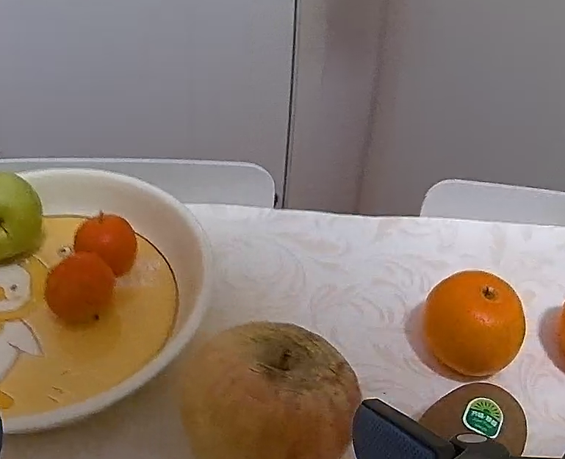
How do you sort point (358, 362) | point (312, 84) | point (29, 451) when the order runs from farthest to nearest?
point (312, 84) → point (358, 362) → point (29, 451)

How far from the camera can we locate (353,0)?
110.5 cm

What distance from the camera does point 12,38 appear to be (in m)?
1.101

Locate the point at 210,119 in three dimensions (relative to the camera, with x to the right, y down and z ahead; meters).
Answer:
(-0.164, -0.261, 1.271)

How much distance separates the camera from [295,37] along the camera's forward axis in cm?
115.4

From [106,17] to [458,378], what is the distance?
1092 mm

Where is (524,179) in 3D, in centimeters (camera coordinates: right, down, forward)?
(26.7, -5.8, 55.8)

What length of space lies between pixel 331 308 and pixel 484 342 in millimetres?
90

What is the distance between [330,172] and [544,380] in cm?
112.3

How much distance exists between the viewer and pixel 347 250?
35.0 centimetres

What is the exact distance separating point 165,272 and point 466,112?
55.4 cm

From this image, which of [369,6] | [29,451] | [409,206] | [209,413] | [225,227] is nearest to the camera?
[209,413]

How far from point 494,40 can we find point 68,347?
23.38 inches

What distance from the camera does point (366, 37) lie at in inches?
45.64

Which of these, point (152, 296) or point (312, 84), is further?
point (312, 84)

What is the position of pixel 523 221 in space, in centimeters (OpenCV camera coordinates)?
(18.2, -0.9, 38.4)

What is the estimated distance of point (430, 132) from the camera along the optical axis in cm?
87.7

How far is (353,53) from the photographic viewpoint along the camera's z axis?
1184 millimetres

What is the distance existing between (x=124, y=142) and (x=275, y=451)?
47.82 inches

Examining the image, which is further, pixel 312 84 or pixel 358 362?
pixel 312 84

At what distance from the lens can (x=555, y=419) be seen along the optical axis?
0.259 meters

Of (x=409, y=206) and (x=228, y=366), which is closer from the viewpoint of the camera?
(x=228, y=366)

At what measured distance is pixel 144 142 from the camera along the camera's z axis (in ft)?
4.269
